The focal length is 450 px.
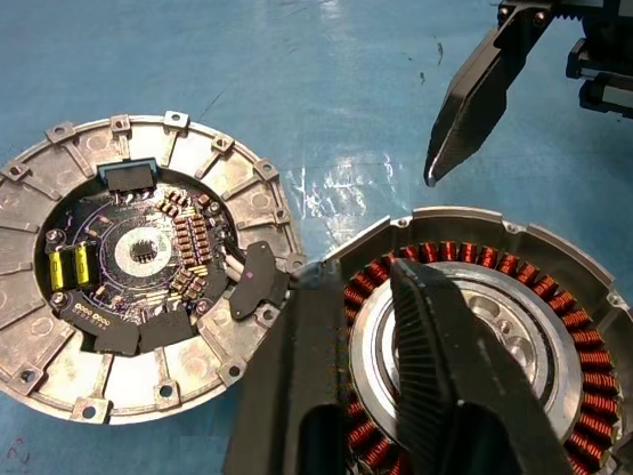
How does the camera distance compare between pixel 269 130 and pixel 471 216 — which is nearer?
pixel 471 216

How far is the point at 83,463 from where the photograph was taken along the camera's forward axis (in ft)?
0.446

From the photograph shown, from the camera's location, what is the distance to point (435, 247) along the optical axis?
149mm

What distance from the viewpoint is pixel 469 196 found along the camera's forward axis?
19.5cm

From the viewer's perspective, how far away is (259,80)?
0.863 ft

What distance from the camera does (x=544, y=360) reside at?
0.118 metres

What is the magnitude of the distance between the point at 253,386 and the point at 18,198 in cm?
11.0

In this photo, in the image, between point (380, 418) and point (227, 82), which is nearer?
point (380, 418)

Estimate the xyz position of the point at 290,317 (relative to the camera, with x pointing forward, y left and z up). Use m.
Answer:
(0.078, 0.005, -0.014)

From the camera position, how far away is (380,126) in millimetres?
230

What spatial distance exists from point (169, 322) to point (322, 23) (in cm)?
24.6

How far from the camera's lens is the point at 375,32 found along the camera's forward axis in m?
0.289

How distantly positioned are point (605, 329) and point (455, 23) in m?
0.232

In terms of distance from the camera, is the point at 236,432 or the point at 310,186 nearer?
the point at 236,432

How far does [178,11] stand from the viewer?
32.6 centimetres

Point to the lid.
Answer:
(132, 271)

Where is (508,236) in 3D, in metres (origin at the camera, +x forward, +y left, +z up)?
(0.143, -0.062, 0.000)

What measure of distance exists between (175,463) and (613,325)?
13.3cm
